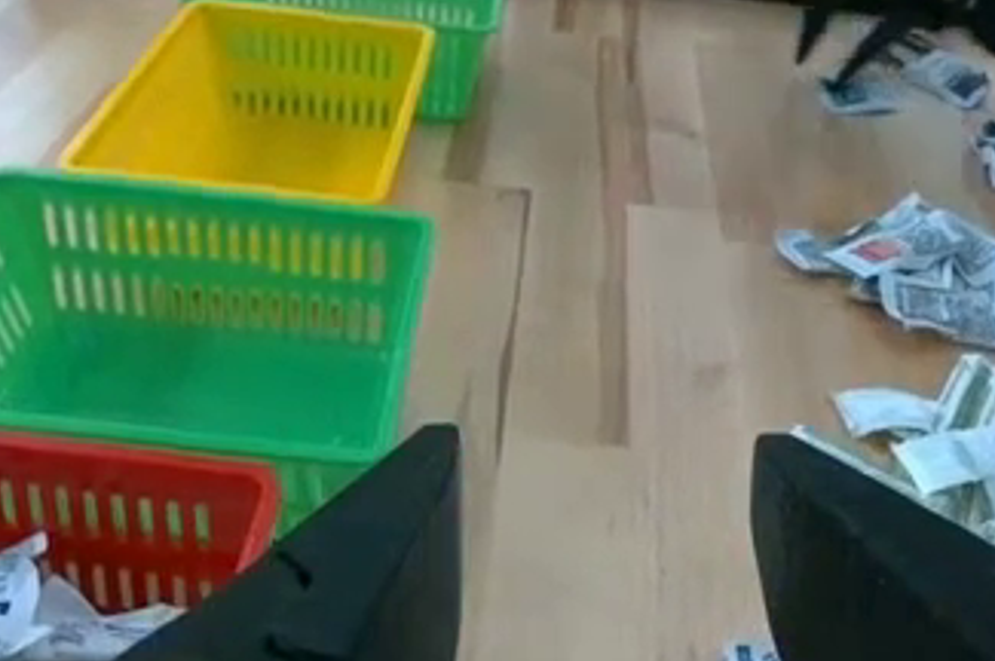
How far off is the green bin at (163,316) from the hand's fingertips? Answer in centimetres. 28.1
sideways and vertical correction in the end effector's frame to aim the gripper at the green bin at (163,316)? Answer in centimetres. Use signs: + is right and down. [-14.1, 7.1]
